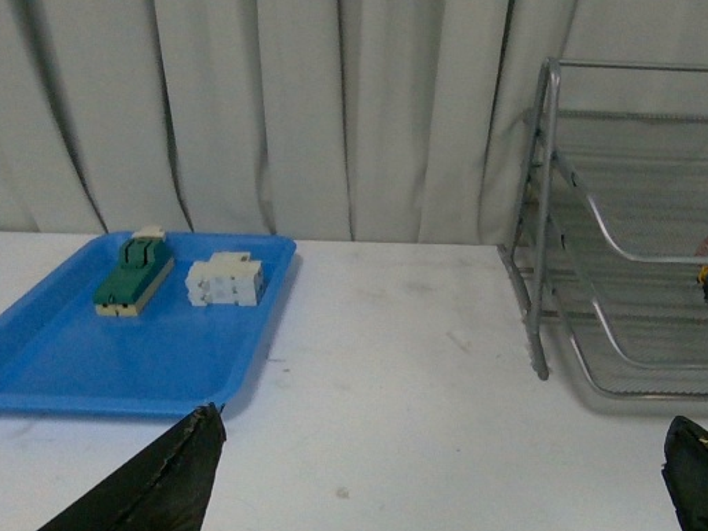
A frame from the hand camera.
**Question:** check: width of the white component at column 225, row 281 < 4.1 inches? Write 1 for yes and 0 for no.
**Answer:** 1

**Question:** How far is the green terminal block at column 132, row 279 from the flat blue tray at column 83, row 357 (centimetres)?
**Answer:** approx. 10.6 centimetres

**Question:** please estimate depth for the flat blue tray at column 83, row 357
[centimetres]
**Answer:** approx. 53.1 centimetres

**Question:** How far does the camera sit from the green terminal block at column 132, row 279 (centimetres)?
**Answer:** approx. 59.9 centimetres

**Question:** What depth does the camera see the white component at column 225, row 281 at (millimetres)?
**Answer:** approx. 589 millimetres

